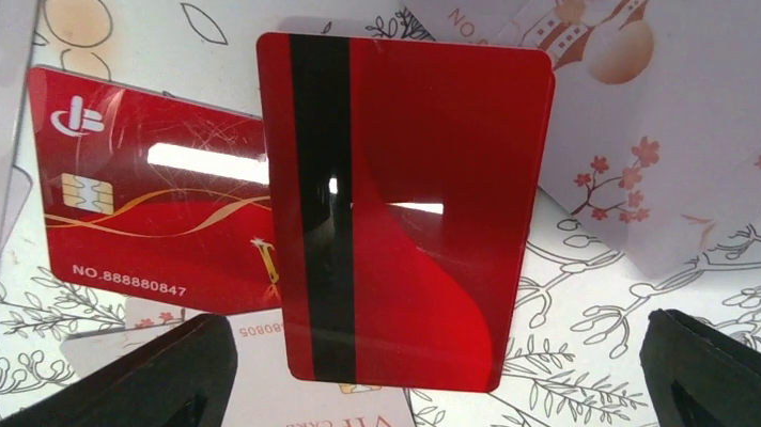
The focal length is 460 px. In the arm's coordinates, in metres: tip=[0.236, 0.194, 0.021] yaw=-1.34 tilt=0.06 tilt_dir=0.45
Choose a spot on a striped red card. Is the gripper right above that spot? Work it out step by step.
Striped red card: pixel (406, 224)
Where the gripper would land: (444, 299)
Offset right in the picture ~ -0.009 m
Offset up in the picture ~ 0.020 m
Picture right, in the arm's axes = (cos(yaw), sin(yaw)) = (cos(-1.34), sin(-1.34)) = (0.229, -0.973)
Picture up, in the arm's axes = (-sin(yaw), cos(yaw)) = (0.973, 0.229)
Move = offset right * picture right + offset up * picture up = -0.009 * (0.229, -0.973) + 0.020 * (0.973, 0.229) = (0.017, 0.013) m
New position = tip + move = (0.236, 0.194) + (0.017, 0.013) = (0.253, 0.207) m
Distance to move = sqrt(0.017**2 + 0.013**2) = 0.021 m
Lined up (within 0.02 m)? 0.021 >= 0.02, so no
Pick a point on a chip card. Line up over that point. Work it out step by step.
Chip card: pixel (140, 215)
Where the gripper would land: (444, 299)
Offset right in the picture ~ -0.069 m
Offset up in the picture ~ 0.022 m
Picture right, in the arm's axes = (cos(yaw), sin(yaw)) = (cos(-1.34), sin(-1.34)) = (0.229, -0.973)
Picture up, in the arm's axes = (-sin(yaw), cos(yaw)) = (0.973, 0.229)
Move = offset right * picture right + offset up * picture up = -0.069 * (0.229, -0.973) + 0.022 * (0.973, 0.229) = (0.006, 0.072) m
New position = tip + move = (0.236, 0.194) + (0.006, 0.072) = (0.242, 0.266) m
Distance to move = sqrt(0.006**2 + 0.072**2) = 0.072 m
Lined up before the move (within 0.02 m)? 0.072 >= 0.02, so no
